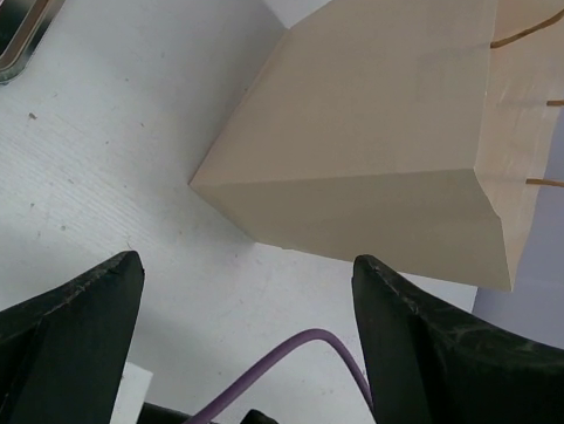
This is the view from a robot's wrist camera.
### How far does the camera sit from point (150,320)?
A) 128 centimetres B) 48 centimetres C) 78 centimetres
B) 48 centimetres

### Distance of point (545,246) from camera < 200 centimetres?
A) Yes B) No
A) Yes

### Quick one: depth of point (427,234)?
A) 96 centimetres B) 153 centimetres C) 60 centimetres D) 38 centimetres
D) 38 centimetres

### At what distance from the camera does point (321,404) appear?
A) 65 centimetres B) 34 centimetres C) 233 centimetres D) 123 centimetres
A) 65 centimetres

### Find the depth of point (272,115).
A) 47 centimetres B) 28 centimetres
A) 47 centimetres

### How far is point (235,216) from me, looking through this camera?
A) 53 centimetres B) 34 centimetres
A) 53 centimetres

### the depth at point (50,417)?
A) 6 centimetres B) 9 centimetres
B) 9 centimetres

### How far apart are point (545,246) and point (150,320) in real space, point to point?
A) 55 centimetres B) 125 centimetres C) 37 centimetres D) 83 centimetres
D) 83 centimetres

